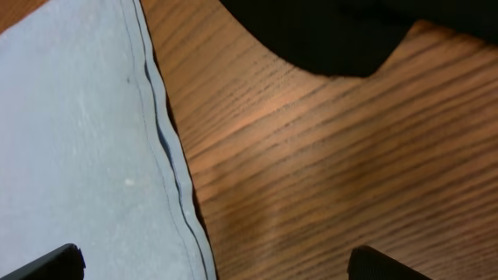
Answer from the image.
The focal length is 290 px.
[request] Which side edge, left or right, could the black garment at (335,36) reach only after the longer sideways trip? Format: JSON
[reply] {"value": "left"}
[request] For a narrow frame that holds only half the photo, left or right, which half should go in so the part of the cloth at (63,173) is excluded? Format: JSON
[reply] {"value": "right"}
